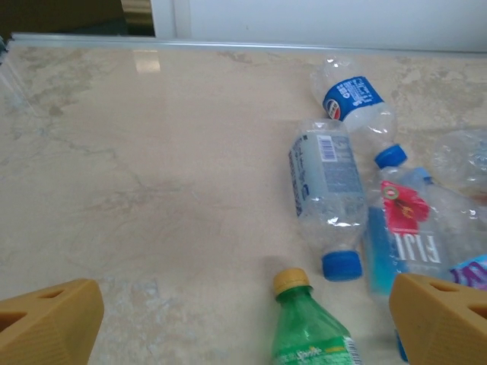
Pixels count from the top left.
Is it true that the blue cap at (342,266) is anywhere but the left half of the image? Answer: yes
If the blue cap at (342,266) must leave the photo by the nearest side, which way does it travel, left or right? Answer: right
